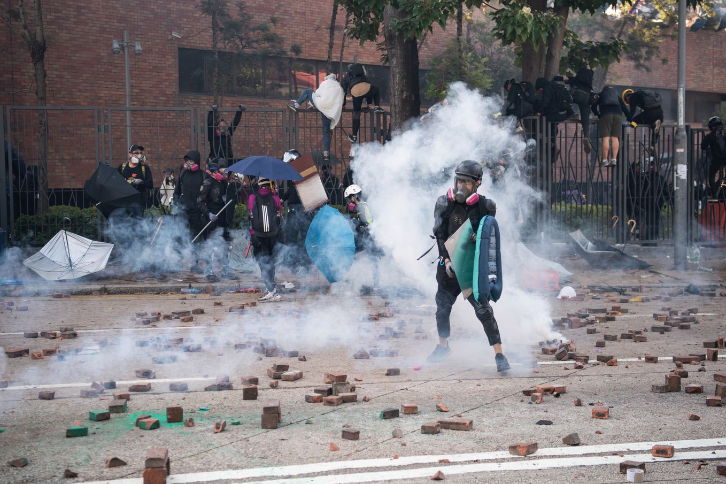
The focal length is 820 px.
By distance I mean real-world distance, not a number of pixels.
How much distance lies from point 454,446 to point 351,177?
8655mm

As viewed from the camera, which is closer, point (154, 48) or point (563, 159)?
point (563, 159)

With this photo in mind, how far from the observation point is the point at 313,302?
11.1 meters

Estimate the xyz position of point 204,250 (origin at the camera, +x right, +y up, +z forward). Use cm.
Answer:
(-263, -13, 1360)

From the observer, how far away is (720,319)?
32.9 ft

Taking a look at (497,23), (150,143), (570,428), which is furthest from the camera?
(150,143)

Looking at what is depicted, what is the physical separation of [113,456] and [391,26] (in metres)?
10.6

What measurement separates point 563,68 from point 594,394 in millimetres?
12766

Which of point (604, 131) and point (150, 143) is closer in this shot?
point (604, 131)

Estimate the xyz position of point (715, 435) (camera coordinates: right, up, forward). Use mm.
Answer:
(2218, -1217, 5130)

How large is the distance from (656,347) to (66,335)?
5.98 m

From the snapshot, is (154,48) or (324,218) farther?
(154,48)

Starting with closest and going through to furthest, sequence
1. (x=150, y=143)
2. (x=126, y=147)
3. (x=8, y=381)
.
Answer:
1. (x=8, y=381)
2. (x=126, y=147)
3. (x=150, y=143)

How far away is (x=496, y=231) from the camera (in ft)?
23.6

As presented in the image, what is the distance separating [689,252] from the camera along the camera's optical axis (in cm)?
1549

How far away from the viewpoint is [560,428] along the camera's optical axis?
5.29m

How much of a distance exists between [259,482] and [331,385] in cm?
196

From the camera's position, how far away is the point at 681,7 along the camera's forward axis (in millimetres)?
13613

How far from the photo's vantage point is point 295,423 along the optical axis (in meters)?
5.41

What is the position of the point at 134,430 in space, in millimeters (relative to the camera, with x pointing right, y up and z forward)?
(-1441, -1193, 5205)

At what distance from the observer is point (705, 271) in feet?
47.1

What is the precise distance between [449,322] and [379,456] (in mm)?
4131

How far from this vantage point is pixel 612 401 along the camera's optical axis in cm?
600
